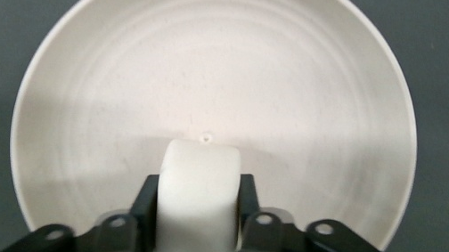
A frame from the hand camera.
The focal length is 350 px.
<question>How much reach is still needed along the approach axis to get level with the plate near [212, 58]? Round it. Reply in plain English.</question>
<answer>Counting only the direction the gripper points, the plate near [212, 58] is ahead of the jaw tips by 0.03 meters.</answer>
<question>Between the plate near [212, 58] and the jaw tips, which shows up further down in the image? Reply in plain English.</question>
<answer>The jaw tips are further down in the image.</answer>
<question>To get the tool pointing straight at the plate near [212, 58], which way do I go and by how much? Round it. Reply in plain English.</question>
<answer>The lateral and vertical move bringing the gripper in line with the plate near [212, 58] is 0.00 meters right and 0.07 meters up.</answer>
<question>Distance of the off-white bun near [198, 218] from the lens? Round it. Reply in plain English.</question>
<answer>The distance between the lens and the off-white bun near [198, 218] is 0.13 meters.</answer>
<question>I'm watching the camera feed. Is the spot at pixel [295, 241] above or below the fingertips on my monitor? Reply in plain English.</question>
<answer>In the image, the spot at pixel [295, 241] is below the fingertips.</answer>
